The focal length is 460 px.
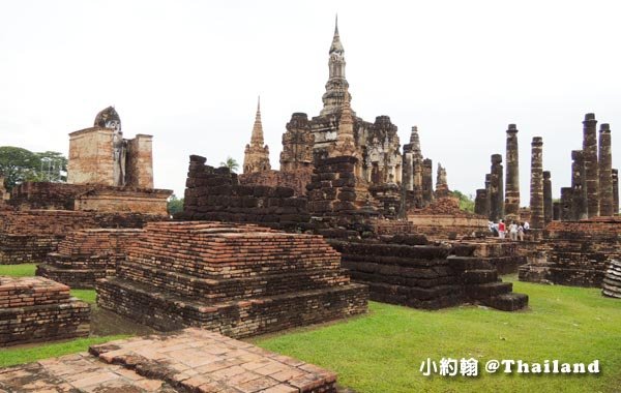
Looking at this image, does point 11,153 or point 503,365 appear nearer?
point 503,365

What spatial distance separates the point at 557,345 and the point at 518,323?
1551 millimetres

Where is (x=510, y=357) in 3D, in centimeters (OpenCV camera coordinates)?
(229, 184, 525)

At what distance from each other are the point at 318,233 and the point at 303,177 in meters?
15.5

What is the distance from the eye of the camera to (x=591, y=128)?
68.9 ft

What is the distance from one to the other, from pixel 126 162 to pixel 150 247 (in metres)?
10.7

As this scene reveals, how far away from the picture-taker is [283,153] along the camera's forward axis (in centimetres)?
3238

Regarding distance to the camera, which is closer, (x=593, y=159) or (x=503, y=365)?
(x=503, y=365)

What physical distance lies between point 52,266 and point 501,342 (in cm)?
891

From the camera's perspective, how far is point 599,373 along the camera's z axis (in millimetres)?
4637

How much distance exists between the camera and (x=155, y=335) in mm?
4395

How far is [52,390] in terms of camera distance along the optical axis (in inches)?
121

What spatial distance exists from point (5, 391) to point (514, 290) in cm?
1090

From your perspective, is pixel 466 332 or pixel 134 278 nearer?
pixel 466 332

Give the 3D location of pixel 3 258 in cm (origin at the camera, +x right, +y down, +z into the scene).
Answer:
(-784, 157, 1171)

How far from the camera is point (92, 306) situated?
787 centimetres

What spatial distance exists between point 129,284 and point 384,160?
87.2 ft

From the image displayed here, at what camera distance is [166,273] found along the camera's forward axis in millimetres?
6820

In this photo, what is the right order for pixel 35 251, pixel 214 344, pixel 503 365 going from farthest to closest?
1. pixel 35 251
2. pixel 503 365
3. pixel 214 344

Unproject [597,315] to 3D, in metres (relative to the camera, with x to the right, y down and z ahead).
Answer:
(5.05, 2.10, 8.07)

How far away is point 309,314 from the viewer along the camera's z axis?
6773 mm

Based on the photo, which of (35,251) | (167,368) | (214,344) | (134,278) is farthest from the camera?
(35,251)

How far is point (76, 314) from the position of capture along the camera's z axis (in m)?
5.89
